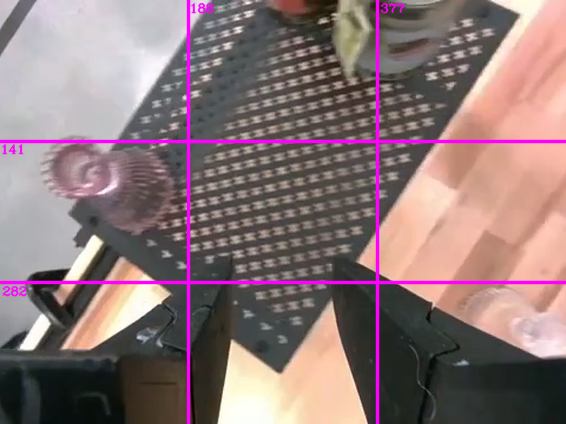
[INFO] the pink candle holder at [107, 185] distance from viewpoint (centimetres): 23.6
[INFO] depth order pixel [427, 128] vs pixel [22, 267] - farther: pixel [22, 267]
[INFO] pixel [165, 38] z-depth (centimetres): 128.4
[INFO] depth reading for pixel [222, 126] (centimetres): 31.1
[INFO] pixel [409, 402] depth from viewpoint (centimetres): 6.8
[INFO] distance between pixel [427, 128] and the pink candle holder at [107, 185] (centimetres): 23.3
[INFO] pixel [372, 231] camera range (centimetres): 29.1
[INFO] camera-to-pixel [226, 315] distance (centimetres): 9.4
